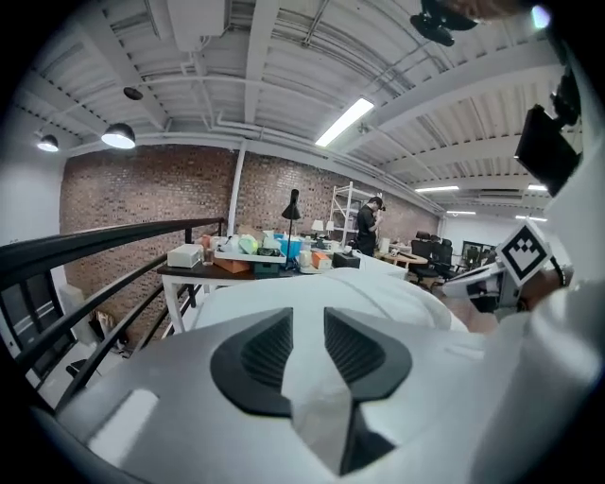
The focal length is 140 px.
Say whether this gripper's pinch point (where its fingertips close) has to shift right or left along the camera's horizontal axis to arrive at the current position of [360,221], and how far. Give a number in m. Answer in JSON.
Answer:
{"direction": "right", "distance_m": 0.796}

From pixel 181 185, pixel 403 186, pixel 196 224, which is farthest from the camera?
pixel 403 186

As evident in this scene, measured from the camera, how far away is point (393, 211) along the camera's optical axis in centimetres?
414.5

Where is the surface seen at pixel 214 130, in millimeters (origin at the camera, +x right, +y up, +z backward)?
(-1798, 2103, -2112)

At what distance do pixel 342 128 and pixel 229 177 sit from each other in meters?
2.179

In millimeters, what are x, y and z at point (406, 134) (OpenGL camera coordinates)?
(1870, 1961, -2019)

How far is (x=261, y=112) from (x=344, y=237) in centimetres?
282.8

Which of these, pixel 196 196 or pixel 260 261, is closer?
pixel 260 261

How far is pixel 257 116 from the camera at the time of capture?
6.979ft

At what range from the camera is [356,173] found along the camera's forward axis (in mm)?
3431

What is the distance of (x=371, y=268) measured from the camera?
108.5 centimetres

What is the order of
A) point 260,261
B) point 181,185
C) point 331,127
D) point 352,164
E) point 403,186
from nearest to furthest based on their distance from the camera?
1. point 260,261
2. point 331,127
3. point 181,185
4. point 352,164
5. point 403,186

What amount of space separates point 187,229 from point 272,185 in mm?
2024

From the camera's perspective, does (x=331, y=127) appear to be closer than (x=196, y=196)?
Yes

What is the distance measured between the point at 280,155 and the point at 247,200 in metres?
1.169

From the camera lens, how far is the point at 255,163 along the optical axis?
2.597 metres

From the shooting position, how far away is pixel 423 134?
183.5 cm

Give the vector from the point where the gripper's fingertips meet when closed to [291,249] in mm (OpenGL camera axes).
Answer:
(-125, -29, -1016)

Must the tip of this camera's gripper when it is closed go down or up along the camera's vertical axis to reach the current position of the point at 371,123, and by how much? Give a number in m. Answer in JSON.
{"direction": "up", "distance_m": 1.867}

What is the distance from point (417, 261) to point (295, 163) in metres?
2.899

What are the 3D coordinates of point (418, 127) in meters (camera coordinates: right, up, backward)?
(1.929, 1.931, -1.712)

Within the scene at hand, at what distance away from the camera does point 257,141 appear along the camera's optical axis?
250.6cm

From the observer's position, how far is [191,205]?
7.449 ft

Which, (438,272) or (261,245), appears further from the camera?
(438,272)

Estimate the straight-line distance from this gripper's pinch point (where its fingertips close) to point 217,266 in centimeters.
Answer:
83.8

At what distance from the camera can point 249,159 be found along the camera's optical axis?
254.3 centimetres

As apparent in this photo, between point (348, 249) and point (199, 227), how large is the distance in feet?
8.700
